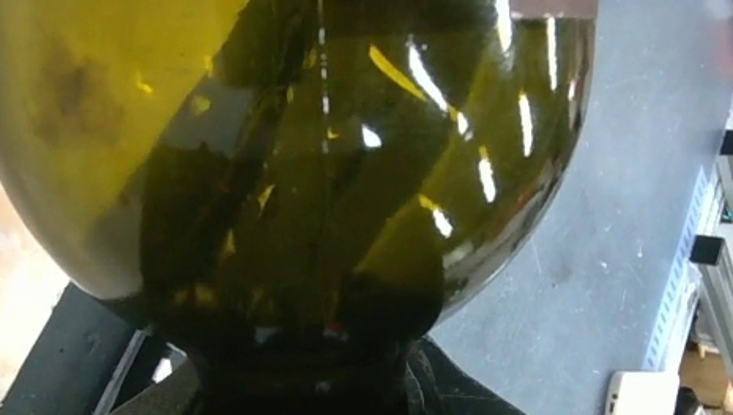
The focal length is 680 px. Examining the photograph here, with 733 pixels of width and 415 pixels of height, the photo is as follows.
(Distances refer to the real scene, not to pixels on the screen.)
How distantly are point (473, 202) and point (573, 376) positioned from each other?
0.44m

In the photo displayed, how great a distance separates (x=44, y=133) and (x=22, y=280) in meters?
0.13

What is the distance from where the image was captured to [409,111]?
0.213ft

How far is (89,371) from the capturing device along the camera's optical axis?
0.20 metres

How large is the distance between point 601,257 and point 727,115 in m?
0.32

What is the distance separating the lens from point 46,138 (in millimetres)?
61

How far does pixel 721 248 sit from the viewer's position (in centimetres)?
65.4

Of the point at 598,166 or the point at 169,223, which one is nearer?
the point at 169,223

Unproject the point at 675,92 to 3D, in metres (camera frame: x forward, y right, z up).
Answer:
(0.571, 0.248, 0.092)

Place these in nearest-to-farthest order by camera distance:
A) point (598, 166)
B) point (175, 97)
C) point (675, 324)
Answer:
point (175, 97) < point (598, 166) < point (675, 324)

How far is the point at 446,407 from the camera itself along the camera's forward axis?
9.3 centimetres

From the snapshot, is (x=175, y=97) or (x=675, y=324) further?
(x=675, y=324)

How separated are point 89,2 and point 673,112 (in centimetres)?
58.6

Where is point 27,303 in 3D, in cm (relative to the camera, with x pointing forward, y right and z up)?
(17.7, -9.2, -2.6)

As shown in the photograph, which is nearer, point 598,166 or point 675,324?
point 598,166

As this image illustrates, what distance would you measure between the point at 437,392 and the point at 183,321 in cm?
4.5

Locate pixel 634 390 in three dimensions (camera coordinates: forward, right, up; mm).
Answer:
(558, 216, -148)

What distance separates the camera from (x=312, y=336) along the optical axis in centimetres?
7.2

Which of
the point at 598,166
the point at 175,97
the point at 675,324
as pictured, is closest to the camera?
the point at 175,97

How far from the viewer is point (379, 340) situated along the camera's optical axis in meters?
0.08

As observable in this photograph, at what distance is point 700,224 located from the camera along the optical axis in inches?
26.63

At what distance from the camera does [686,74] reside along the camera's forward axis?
589 mm

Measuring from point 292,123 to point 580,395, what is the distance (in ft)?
1.56
